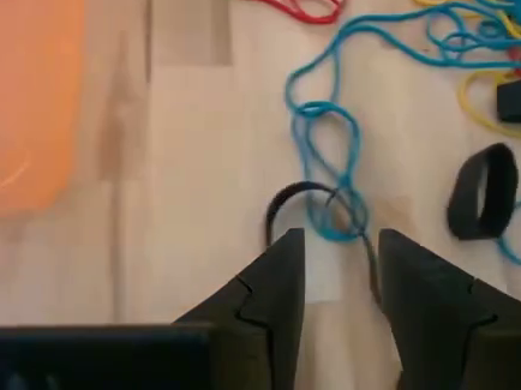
[request] Left or right: where is the orange bin seen at (1, 4) relative to the jaws?
[reply] left
[request] Checking: how far is the orange bin seen at (1, 4) from my camera right now, in centimetres?
[reply] 19.9 centimeters
[request] In image space from the wrist cam, does the gripper go up or down toward the orange bin seen at (1, 4)?
[reply] up
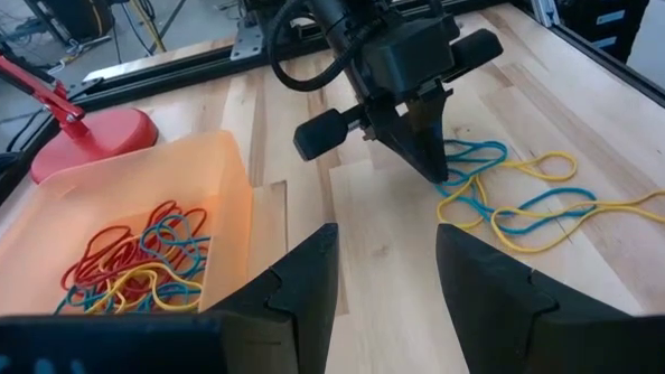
[request] Left or right: where is the orange bin seen at (102, 194) relative to the jaws?
[reply] left
[request] Checking: how far is the orange bin seen at (102, 194) from my camera right now, in centimetres?
[reply] 35.6 centimeters
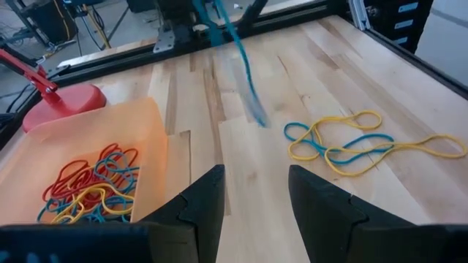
[request] Left or right: where is the orange bin seen at (69, 139) relative to the jaws?
[reply] left
[request] Checking: how far is the orange bin seen at (69, 139) from my camera right now, in centimetres?
[reply] 35.3 centimeters
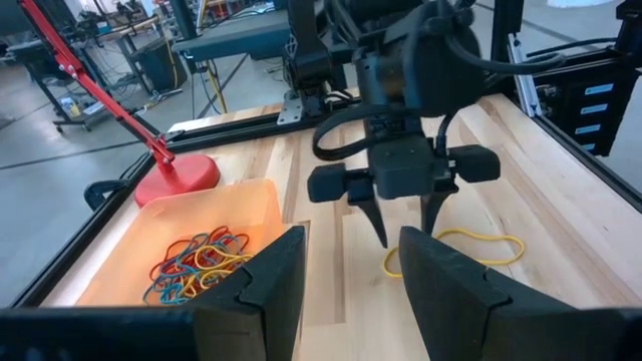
[request] Left or right: where is the orange bin seen at (237, 206) relative to the jaws?
[reply] left
[request] Checking: how far is the orange bin seen at (237, 206) from my camera right now, in centimetres?
[reply] 44.2 centimeters
